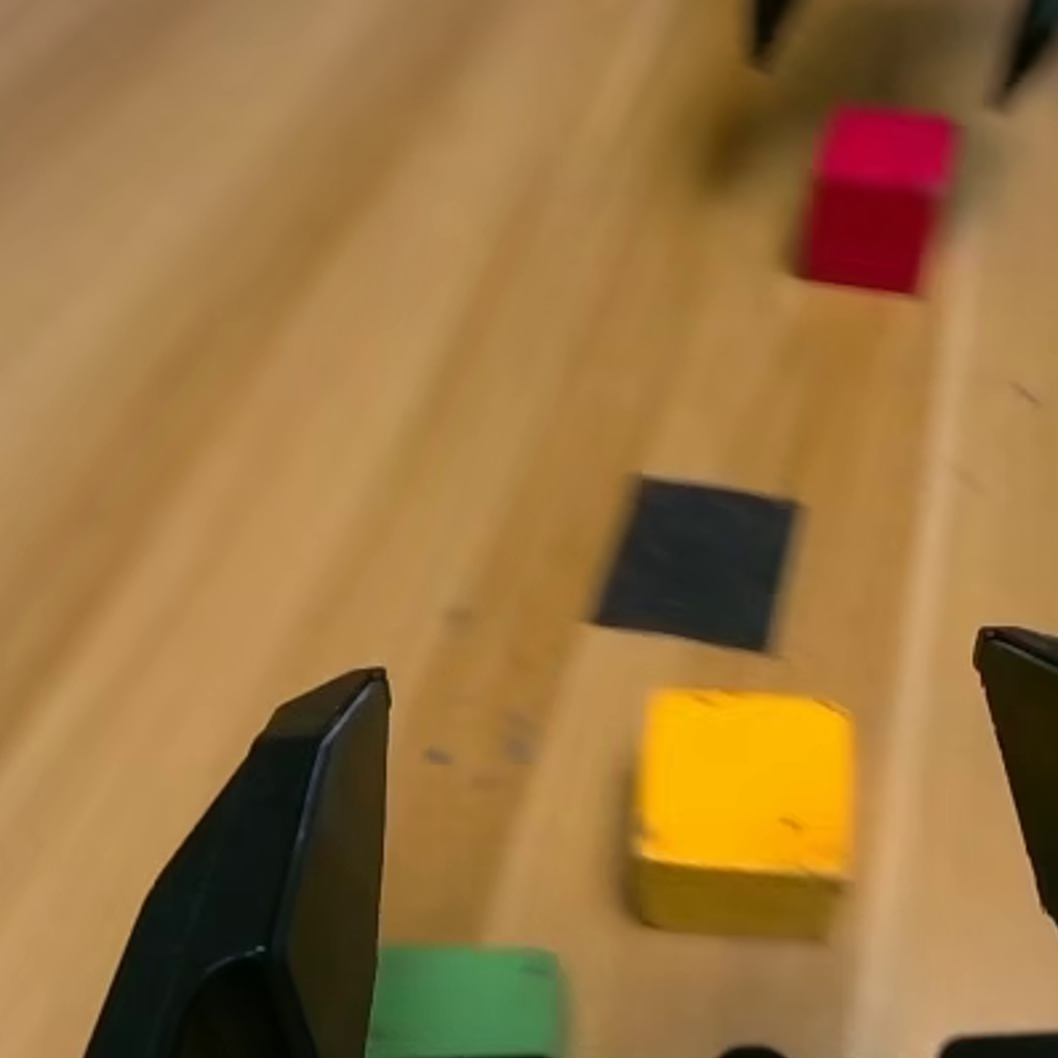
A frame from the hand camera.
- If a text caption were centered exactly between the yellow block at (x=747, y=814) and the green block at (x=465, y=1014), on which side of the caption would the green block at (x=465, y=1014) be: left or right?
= left
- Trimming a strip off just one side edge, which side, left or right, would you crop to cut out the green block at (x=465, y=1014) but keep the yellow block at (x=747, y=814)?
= left
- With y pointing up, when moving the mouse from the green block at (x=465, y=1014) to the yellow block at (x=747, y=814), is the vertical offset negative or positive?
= positive
